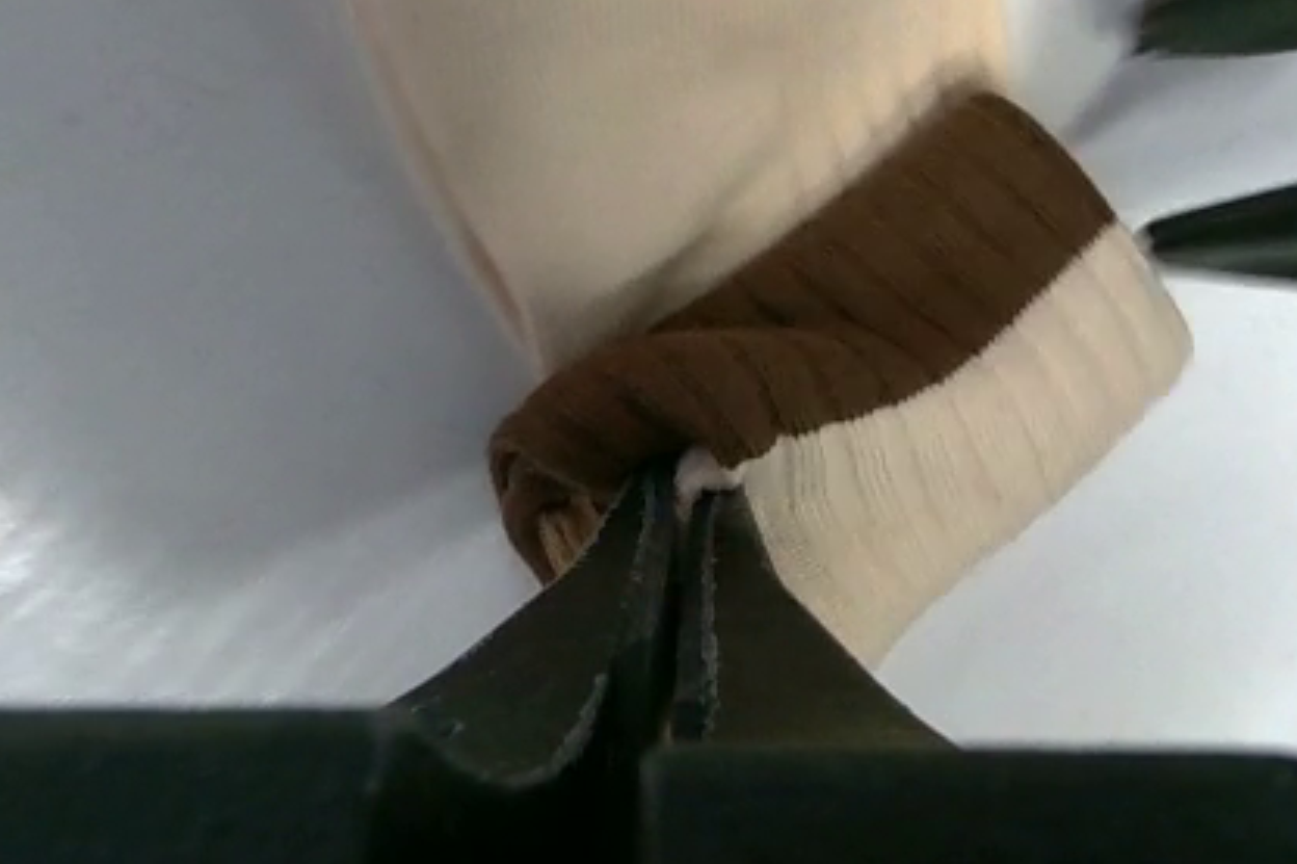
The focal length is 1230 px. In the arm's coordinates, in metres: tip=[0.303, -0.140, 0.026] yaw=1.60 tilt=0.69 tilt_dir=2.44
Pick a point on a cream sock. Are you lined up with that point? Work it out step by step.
Cream sock: at (681, 4)
Spot straight below the gripper: (626, 434)
Gap right in the picture ≈ 0.002 m
Gap up in the picture ≈ 0.057 m
Picture right, in the arm's axes = (cos(yaw), sin(yaw)) = (cos(1.60), sin(1.60)) = (-0.029, 1.000)
Picture up, in the arm's axes = (-sin(yaw), cos(yaw)) = (-1.000, -0.029)
Move = gap right · picture right + gap up · picture up = 0.002 · (-0.029, 1.000) + 0.057 · (-1.000, -0.029) = (-0.057, 0.000) m
Target = tip + move = (0.303, -0.140) + (-0.057, 0.000) = (0.246, -0.140) m
Length of the move = √((-0.057)² + 0.000²) = 0.057 m
Lined up (within 0.02 m)? 0.057 ≥ 0.02, so no
